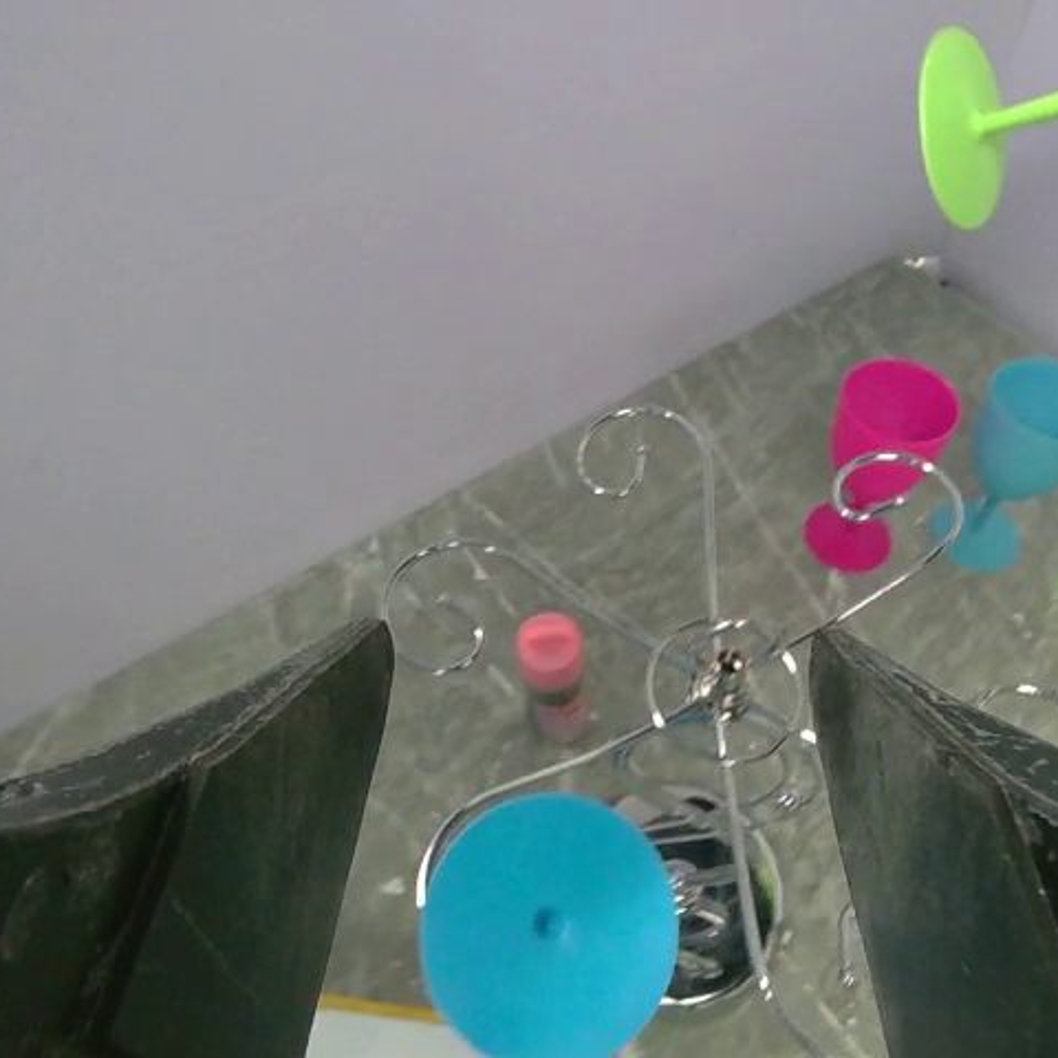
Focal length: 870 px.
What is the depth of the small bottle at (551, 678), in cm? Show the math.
True size ≈ 3.8 cm
Endpoints: (522, 680), (581, 677)
Size in the image = √((581 - 522)² + (680 - 677)²) = 59 px
Distance = focal length × true size / size in the image = 870 × 3.8 / 59 = 56.0 cm
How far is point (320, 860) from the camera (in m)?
0.12
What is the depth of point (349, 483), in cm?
69.1
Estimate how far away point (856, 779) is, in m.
0.12
